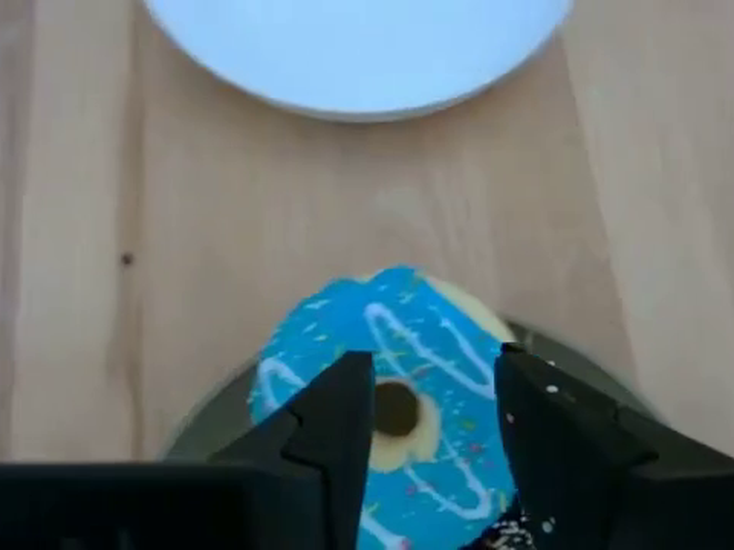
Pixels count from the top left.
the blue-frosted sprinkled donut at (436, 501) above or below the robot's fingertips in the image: below
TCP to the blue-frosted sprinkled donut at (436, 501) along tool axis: 0.8 centimetres
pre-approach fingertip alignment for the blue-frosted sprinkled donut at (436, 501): right 0.3 centimetres / down 4.8 centimetres
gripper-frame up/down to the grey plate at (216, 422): down 5.7 centimetres
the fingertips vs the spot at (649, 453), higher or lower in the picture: higher
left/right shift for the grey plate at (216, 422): left 7.3 centimetres
